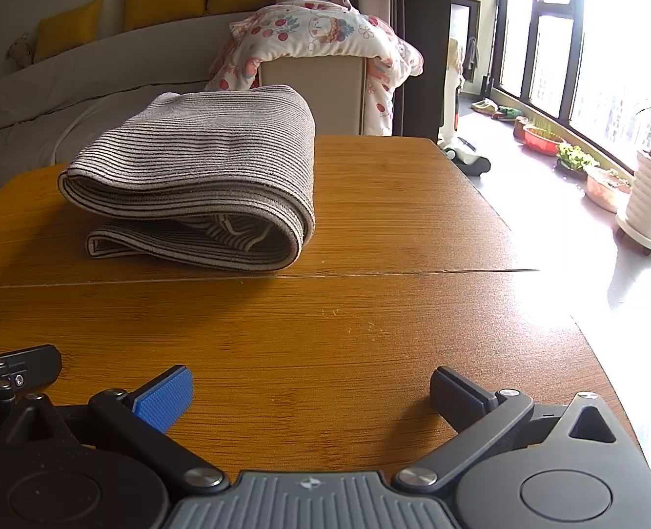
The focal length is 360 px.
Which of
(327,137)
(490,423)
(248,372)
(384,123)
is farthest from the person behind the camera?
(384,123)

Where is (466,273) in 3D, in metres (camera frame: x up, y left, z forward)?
(-0.005, -0.089, 0.218)

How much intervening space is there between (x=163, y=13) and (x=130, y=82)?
0.342m

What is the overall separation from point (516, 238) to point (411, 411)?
176 millimetres

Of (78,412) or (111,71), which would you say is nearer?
(78,412)

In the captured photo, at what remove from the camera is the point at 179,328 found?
6.89 inches

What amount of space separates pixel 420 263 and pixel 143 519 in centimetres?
20.7

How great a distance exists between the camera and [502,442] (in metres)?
0.070

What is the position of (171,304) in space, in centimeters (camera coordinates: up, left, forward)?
(-2.1, 8.6, 18.9)

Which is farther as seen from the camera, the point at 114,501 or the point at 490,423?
the point at 490,423

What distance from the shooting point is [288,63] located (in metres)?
0.690

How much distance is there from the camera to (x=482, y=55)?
3.121m

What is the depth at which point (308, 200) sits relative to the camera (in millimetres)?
208

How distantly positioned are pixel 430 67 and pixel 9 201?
1.296 metres

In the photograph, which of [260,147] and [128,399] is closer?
[128,399]

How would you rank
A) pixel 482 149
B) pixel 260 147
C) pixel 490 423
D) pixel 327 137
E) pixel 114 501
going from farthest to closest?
pixel 482 149 → pixel 327 137 → pixel 260 147 → pixel 490 423 → pixel 114 501

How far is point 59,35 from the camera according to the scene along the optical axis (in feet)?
3.712

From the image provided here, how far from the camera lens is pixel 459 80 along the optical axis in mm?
1514

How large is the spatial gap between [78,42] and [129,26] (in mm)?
283

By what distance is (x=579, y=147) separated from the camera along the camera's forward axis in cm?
190.9

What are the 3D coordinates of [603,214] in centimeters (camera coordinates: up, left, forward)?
(28.8, -148.8, 151.9)

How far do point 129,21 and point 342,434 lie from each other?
176.2 cm

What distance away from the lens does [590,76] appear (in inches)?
72.89
